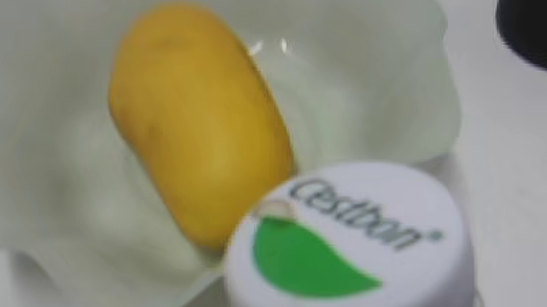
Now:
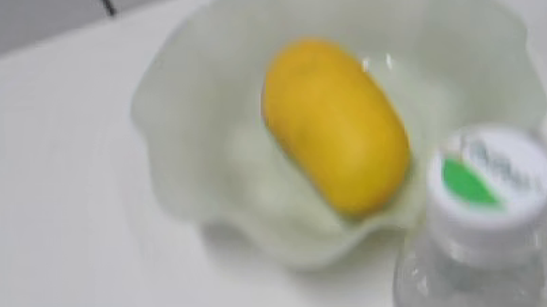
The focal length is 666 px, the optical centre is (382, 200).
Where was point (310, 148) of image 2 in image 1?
[161, 155]
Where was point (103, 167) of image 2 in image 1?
out of view
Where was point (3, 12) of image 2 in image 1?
out of view
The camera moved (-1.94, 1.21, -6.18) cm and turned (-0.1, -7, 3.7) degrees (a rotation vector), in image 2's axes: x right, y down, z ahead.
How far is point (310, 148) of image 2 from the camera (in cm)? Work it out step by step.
Same point in image 1: (161, 155)
Lens distortion: small
With the camera's turn undone = (161, 155) rotated by (0.1, 7, -3.7) degrees = (246, 167)
Disparity in x = 246 - 310 = -64 px
Pixels from centre = 246 - 382 = -136 px
Depth = (focal length * move right - pixels from centre * move ahead) / disparity = (666 * (-1.94) - (-136) * (-6.18)) / (-64) = (-1292.04 - 840.48) / (-64) = -2132.52 / (-64) = 33.3 cm
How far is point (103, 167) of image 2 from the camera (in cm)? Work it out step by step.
Same point in image 1: out of view, so can't triangulate
Estimated depth ~ 39.6 cm
